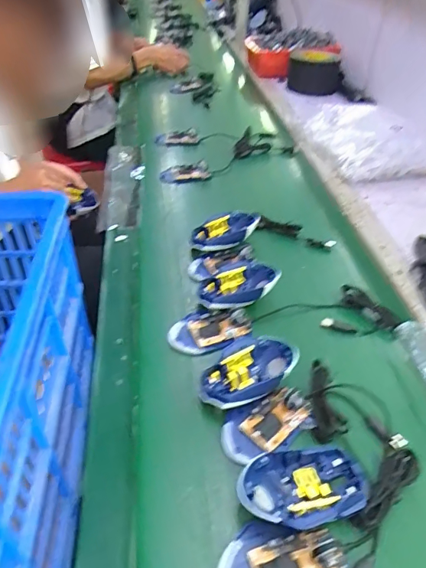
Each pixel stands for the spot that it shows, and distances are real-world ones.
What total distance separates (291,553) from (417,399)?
267 mm

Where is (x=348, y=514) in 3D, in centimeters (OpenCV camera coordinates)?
(12.5, 21.3, 40.3)

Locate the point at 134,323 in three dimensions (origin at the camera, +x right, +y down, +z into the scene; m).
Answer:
(-0.109, 0.055, 0.606)

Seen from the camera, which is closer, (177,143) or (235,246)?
(235,246)

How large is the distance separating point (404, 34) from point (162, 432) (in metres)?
1.404

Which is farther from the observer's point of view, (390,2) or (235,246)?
(390,2)

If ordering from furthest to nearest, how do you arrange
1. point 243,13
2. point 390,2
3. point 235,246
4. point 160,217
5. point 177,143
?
point 243,13 > point 390,2 > point 177,143 > point 160,217 > point 235,246

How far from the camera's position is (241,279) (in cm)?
65.2

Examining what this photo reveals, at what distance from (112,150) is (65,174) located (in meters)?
0.189

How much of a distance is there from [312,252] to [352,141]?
0.358 metres

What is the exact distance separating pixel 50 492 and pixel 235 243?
449mm

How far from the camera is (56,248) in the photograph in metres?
0.542

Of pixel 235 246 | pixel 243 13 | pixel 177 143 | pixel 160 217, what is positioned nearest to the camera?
pixel 235 246

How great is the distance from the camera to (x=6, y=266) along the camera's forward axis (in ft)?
2.135

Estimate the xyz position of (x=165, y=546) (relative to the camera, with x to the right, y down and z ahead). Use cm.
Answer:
(-4.4, 24.4, 39.7)

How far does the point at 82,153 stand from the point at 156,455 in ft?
4.287

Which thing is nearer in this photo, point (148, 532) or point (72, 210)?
point (148, 532)

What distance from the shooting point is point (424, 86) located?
56.87 inches

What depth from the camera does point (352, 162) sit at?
3.138ft

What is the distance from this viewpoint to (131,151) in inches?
40.12

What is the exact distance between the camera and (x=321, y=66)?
1351 mm

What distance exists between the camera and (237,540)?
0.395m

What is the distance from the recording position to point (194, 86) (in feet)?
4.431
